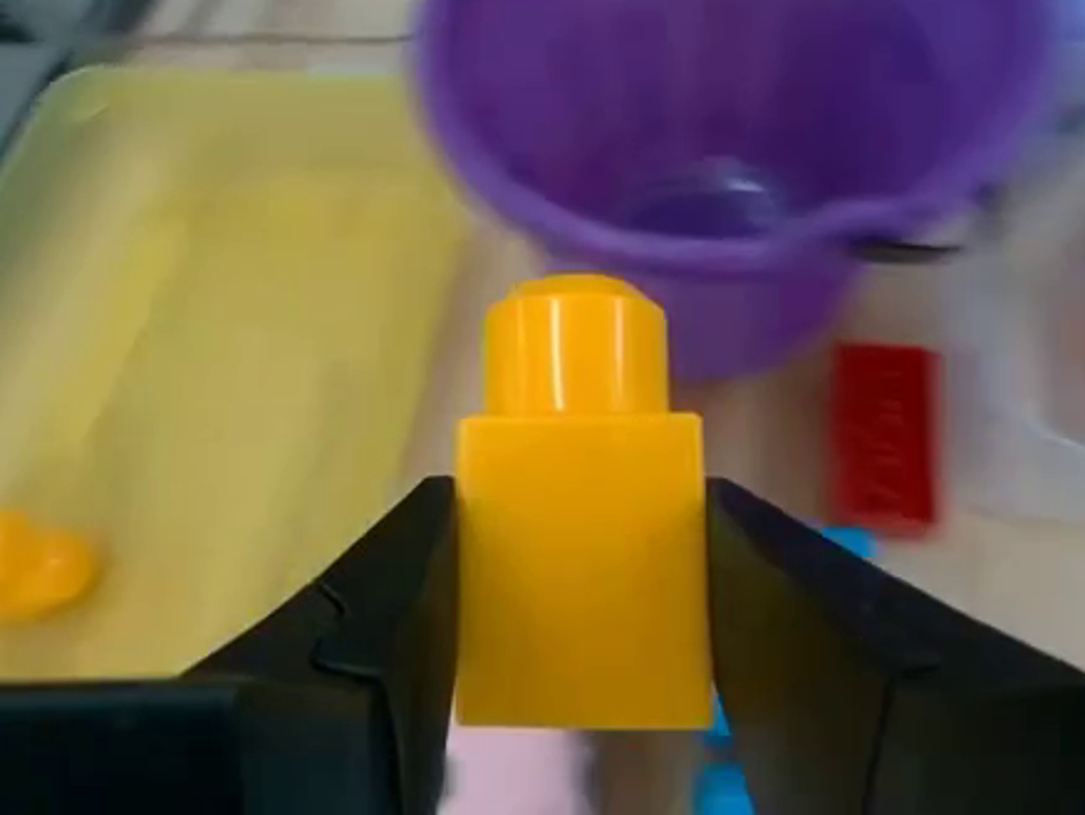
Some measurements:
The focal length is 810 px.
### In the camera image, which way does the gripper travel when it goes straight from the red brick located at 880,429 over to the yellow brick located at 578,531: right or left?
left

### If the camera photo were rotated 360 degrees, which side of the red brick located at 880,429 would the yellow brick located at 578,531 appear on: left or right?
left

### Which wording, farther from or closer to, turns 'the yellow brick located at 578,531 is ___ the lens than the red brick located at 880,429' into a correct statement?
closer to

